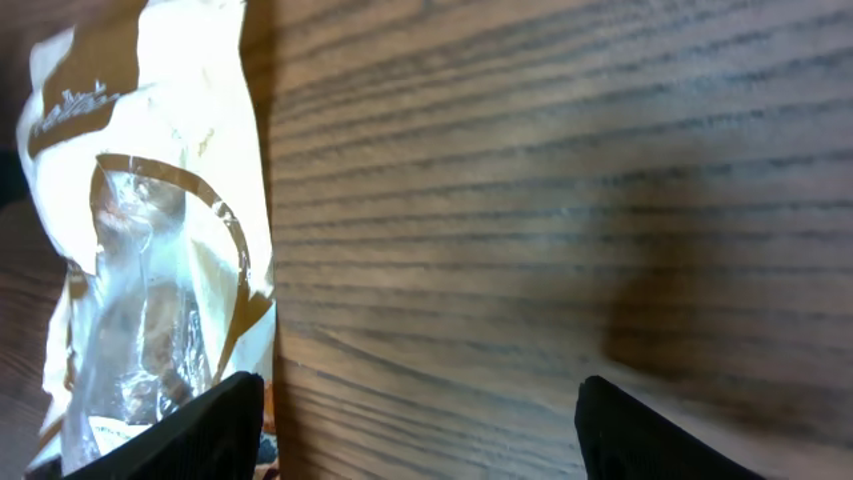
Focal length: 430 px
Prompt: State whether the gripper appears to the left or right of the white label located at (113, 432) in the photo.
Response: Right.

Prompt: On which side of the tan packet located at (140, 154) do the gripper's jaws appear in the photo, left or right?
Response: Right.

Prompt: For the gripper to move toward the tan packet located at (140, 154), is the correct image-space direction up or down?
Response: Up.

